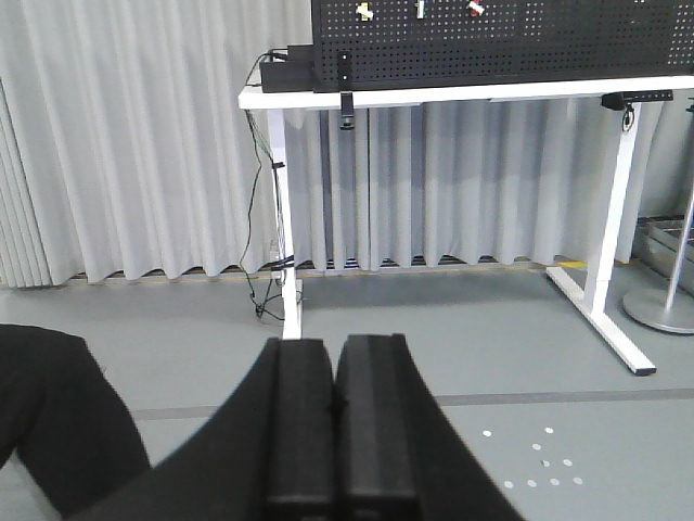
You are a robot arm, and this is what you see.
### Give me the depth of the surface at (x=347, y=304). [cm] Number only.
202.4

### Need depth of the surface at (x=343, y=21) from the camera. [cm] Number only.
123.2

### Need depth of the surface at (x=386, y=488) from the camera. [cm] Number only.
7.3

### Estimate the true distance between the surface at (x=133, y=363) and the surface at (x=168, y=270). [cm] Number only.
57.3

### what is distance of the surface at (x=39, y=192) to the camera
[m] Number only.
2.061

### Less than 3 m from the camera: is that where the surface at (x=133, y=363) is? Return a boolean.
True

